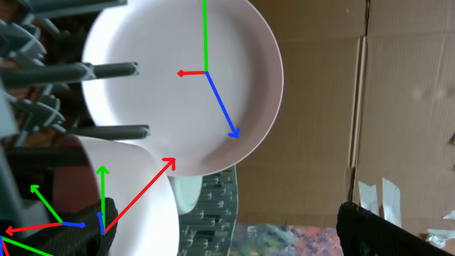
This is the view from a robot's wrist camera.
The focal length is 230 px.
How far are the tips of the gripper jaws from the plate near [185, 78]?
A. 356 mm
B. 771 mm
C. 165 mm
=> C.
